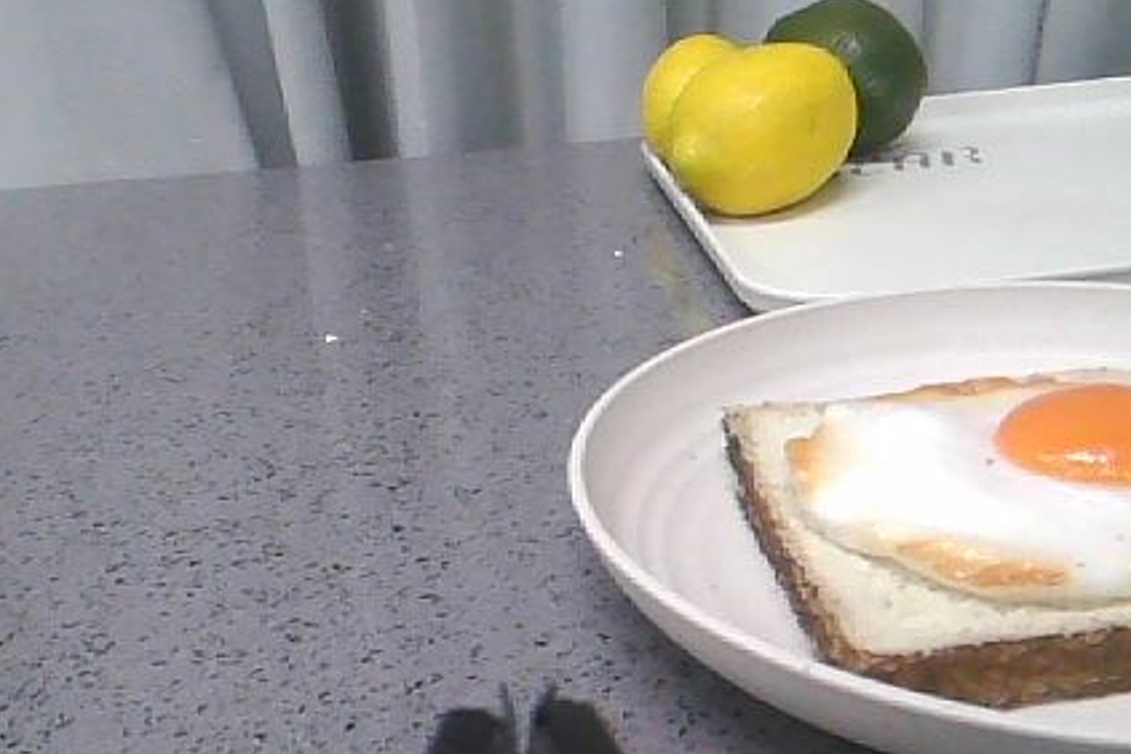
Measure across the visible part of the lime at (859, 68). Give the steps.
True size ~ 6.9 cm
Opposite edges: (812, 3), (905, 130)
Apparent size = sqrt((905 - 812)**2 + (130 - 3)**2) = 157 px
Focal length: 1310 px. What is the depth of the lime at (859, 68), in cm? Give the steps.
Distance from the camera = focal length * true size / apparent size = 1310 * 6.9 / 157 = 57.6 cm
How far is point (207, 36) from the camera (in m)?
0.659
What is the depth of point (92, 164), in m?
0.677
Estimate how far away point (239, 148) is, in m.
0.682
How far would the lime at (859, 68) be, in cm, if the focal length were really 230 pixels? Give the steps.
Distance from the camera = focal length * true size / apparent size = 230 * 6.9 / 157 = 10.1 cm
